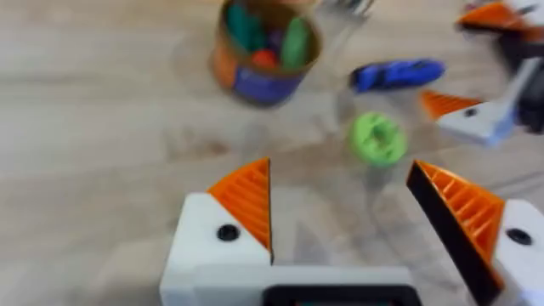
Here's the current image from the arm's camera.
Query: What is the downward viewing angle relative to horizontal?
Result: approx. 56 degrees
